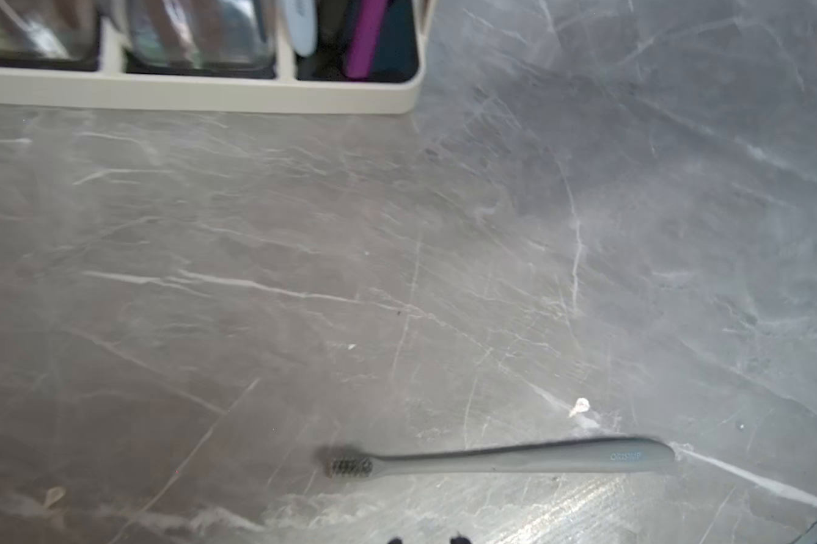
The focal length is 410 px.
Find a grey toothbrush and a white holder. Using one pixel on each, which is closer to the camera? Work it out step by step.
Grey toothbrush: at (616, 453), depth: about 22.5 cm
White holder: at (107, 87), depth: about 19.1 cm
Comparison: 19.1 < 22.5
Closer: white holder
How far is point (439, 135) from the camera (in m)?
0.237
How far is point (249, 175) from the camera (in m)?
0.211
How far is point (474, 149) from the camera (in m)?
0.240
